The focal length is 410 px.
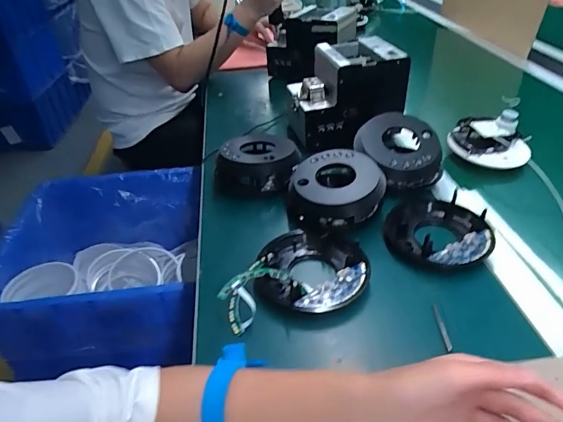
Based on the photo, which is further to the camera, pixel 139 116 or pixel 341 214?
pixel 139 116

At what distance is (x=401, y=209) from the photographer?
574 millimetres

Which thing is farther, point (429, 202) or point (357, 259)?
point (429, 202)

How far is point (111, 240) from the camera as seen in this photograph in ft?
3.46

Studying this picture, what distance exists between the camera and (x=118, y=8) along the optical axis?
33.08 inches

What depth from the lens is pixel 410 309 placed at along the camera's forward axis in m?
0.47

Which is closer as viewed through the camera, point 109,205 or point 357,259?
point 357,259

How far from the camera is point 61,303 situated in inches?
27.17

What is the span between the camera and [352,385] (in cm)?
29.1

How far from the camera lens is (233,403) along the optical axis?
12.43 inches

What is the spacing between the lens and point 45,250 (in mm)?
1028

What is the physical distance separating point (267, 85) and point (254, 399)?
32.73 inches

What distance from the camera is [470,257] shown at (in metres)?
0.49

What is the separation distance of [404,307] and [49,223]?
0.89 metres

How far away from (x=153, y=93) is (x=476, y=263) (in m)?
0.88

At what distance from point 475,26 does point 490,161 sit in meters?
1.05

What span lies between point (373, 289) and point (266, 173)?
0.712ft

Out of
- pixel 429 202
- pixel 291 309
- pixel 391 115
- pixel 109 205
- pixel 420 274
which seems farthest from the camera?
pixel 109 205

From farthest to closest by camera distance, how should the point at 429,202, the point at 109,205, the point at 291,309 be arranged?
the point at 109,205 → the point at 429,202 → the point at 291,309

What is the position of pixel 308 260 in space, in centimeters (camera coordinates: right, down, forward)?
(3.4, 6.2, 50.9)

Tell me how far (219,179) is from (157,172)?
16.90 inches

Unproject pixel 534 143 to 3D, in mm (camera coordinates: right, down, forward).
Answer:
(562, -151, 912)

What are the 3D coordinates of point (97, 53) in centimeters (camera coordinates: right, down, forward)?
(-42.6, -36.4, 95.1)
